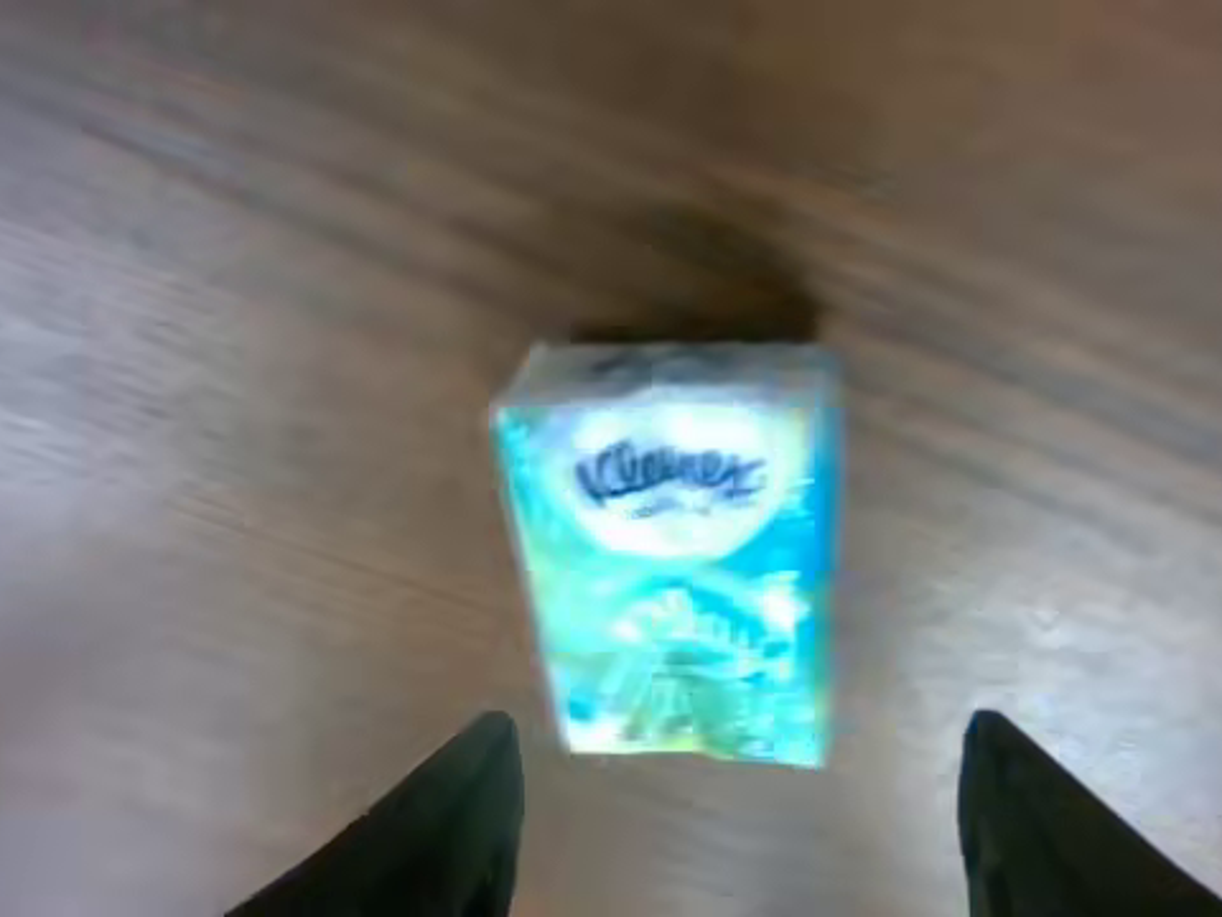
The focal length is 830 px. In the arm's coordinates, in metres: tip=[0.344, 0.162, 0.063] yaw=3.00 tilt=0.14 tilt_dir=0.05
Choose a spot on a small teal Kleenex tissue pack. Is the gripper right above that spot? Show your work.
Small teal Kleenex tissue pack: at (670, 554)
Where the gripper would land: (765, 547)
Offset right in the image ≈ -0.016 m
Offset up in the image ≈ -0.002 m
Image right, in the arm's axes = (cos(yaw), sin(yaw)) = (cos(3.00), sin(3.00)) = (-0.990, 0.141)
Image up, in the arm's axes = (-sin(yaw), cos(yaw)) = (-0.141, -0.990)
Move = offset right * image right + offset up * image up = -0.016 * (-0.990, 0.141) + (-0.002) * (-0.141, -0.990) = (0.016, 0.000) m
Target = tip + move = (0.344, 0.162) + (0.016, 0.000) = (0.360, 0.162) m
Distance to move = sqrt(0.016^2 + 0.000^2) = 0.016 m
Lined up (within 0.02 m)? 0.016 < 0.02, so yes
